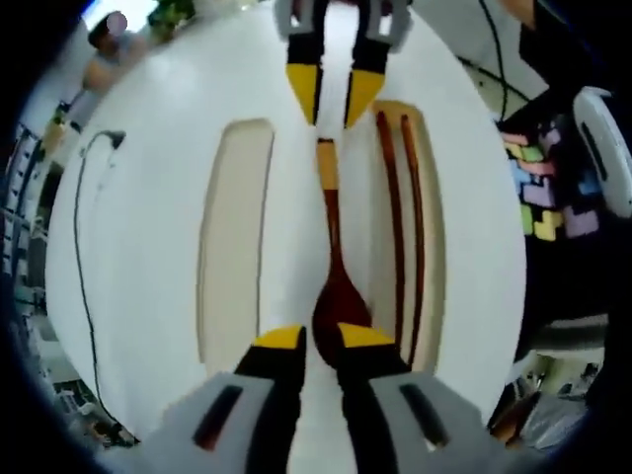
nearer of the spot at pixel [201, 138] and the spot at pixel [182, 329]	the spot at pixel [182, 329]
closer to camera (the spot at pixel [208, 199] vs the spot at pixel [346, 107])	the spot at pixel [346, 107]
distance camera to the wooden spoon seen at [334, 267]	14 cm
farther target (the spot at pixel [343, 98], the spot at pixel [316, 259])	the spot at pixel [343, 98]
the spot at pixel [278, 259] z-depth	15 cm
